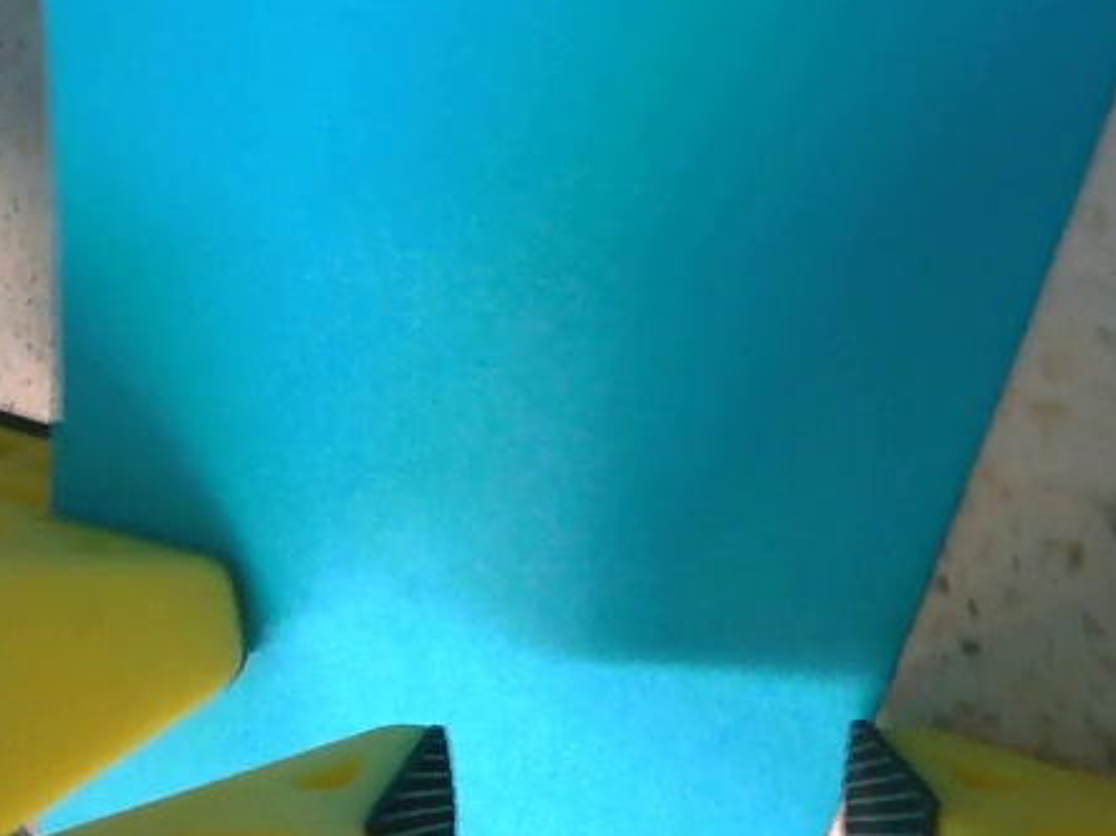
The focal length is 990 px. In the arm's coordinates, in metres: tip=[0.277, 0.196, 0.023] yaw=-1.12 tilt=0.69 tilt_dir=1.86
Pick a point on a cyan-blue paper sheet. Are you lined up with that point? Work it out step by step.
Cyan-blue paper sheet: at (569, 180)
Where the gripper would land, going straight down: (720, 715)
Error right in the picture ≈ -0.017 m
Error up in the picture ≈ 0.053 m
Picture right, in the arm's axes = (cos(yaw), sin(yaw)) = (cos(-1.12), sin(-1.12)) = (0.436, -0.900)
Picture up, in the arm's axes = (-sin(yaw), cos(yaw)) = (0.900, 0.436)
Move = error right × picture right + error up × picture up = -0.017 × (0.436, -0.900) + 0.053 × (0.900, 0.436) = (0.040, 0.038) m
Target = tip + move = (0.277, 0.196) + (0.040, 0.038) = (0.317, 0.234) m
Distance to move = √(0.040² + 0.038²) = 0.055 m
Lined up (within 0.02 m)? 0.055 ≥ 0.02, so no
